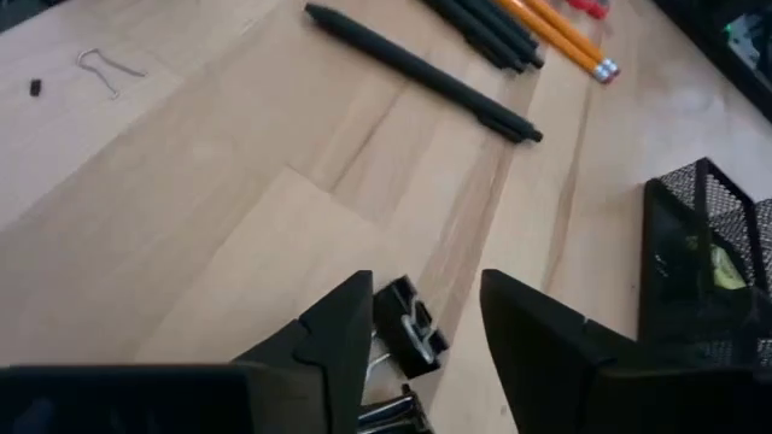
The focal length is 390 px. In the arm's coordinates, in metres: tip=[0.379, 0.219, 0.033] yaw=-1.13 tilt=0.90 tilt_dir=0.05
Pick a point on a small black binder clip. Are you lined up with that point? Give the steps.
Small black binder clip: pixel (408, 326)
Spot straight below the gripper: (366, 313)
Offset right in the image ≈ 0.013 m
Offset up in the image ≈ -0.005 m
Image right, in the arm's axes = (cos(yaw), sin(yaw)) = (cos(-1.13), sin(-1.13)) = (0.427, -0.904)
Image up, in the arm's axes = (-sin(yaw), cos(yaw)) = (0.904, 0.427)
Move = offset right * image right + offset up * image up = 0.013 * (0.427, -0.904) + (-0.005) * (0.904, 0.427) = (0.001, -0.014) m
New position = tip + move = (0.379, 0.219) + (0.001, -0.014) = (0.380, 0.205) m
Distance to move = sqrt(0.001^2 + (-0.014)^2) = 0.014 m
Lined up (within 0.02 m)? 0.014 < 0.02, so yes
